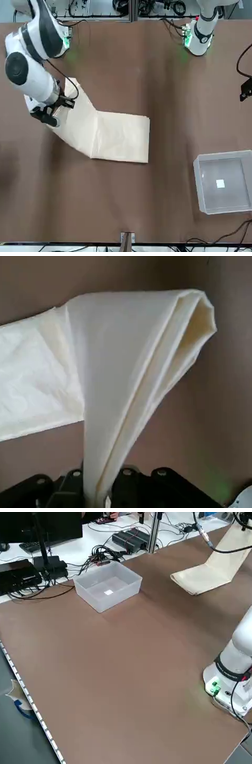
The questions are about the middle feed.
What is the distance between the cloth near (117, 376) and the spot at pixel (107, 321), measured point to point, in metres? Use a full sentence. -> The cloth near (117, 376) and the spot at pixel (107, 321) sit about 0.069 m from each other.
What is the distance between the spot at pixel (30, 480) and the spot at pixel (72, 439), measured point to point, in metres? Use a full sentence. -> The spot at pixel (30, 480) and the spot at pixel (72, 439) sit about 0.395 m from each other.
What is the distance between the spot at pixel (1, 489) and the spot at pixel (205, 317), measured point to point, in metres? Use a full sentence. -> The spot at pixel (1, 489) and the spot at pixel (205, 317) sit about 0.616 m from each other.
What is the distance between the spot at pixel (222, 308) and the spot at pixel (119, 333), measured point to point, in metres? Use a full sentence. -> The spot at pixel (222, 308) and the spot at pixel (119, 333) sit about 0.322 m from each other.
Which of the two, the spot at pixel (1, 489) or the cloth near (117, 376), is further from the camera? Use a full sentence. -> Of the spot at pixel (1, 489) and the cloth near (117, 376), the more distant from the viewpoint is the spot at pixel (1, 489).
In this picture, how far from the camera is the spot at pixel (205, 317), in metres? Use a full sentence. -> The spot at pixel (205, 317) lies at roughly 0.177 m from the camera.
